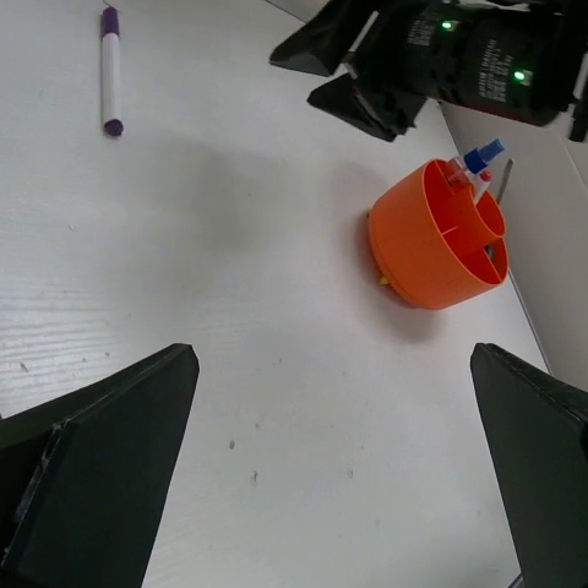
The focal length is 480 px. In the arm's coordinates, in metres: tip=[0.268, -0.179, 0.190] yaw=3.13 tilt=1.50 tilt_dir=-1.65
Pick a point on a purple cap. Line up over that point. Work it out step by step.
Purple cap: at (109, 18)
Going straight down, the gripper lands at: (115, 466)
Offset right in the picture ≈ -0.096 m
Offset up in the picture ≈ 0.330 m
Picture right, in the arm's axes = (cos(yaw), sin(yaw)) = (cos(3.13), sin(3.13)) = (-1.000, 0.012)
Picture up, in the arm's axes = (-sin(yaw), cos(yaw)) = (-0.012, -1.000)
Move = offset right × picture right + offset up × picture up = -0.096 × (-1.000, 0.012) + 0.330 × (-0.012, -1.000) = (0.092, -0.331) m
New position = tip + move = (0.268, -0.179) + (0.092, -0.331) = (0.360, -0.510) m
Length of the move = √(0.092² + (-0.331)²) = 0.344 m
Lined up to begin with (within 0.02 m)? 0.344 ≥ 0.02, so no
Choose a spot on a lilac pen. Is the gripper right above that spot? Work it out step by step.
Lilac pen: at (112, 121)
Going straight down, the gripper lands at: (115, 466)
Offset right in the picture ≈ -0.067 m
Offset up in the picture ≈ 0.229 m
Picture right, in the arm's axes = (cos(yaw), sin(yaw)) = (cos(3.13), sin(3.13)) = (-1.000, 0.012)
Picture up, in the arm's axes = (-sin(yaw), cos(yaw)) = (-0.012, -1.000)
Move = offset right × picture right + offset up × picture up = -0.067 × (-1.000, 0.012) + 0.229 × (-0.012, -1.000) = (0.064, -0.230) m
New position = tip + move = (0.268, -0.179) + (0.064, -0.230) = (0.332, -0.409) m
Length of the move = √(0.064² + (-0.230)²) = 0.239 m
Lined up (within 0.02 m)? 0.239 ≥ 0.02, so no
